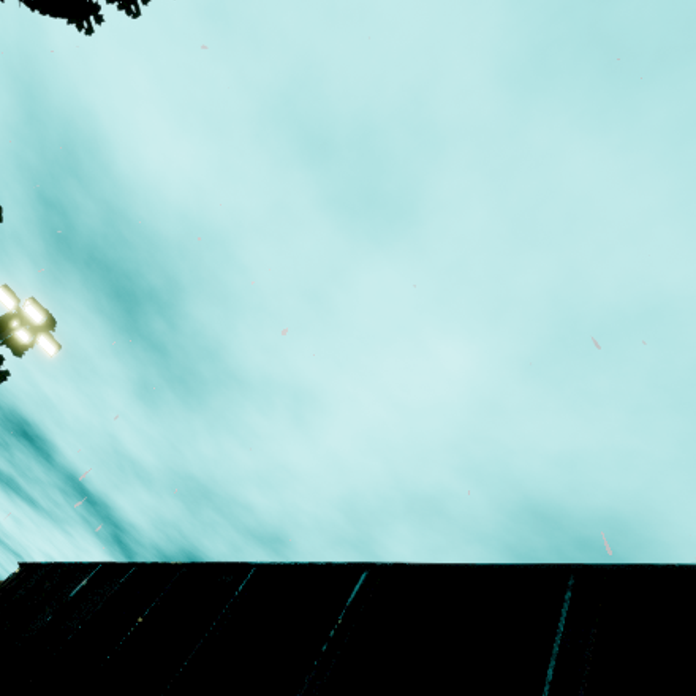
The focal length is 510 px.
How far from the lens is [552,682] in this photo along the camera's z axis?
5.46 feet

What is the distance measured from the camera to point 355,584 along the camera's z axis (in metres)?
2.84

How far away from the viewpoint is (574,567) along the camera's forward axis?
2003mm

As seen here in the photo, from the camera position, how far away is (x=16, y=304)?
49.7ft

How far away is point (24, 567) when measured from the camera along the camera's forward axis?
8.80 metres

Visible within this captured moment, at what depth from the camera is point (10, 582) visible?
27.2 ft

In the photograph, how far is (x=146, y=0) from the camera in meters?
10.2

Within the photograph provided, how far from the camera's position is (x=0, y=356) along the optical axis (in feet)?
106
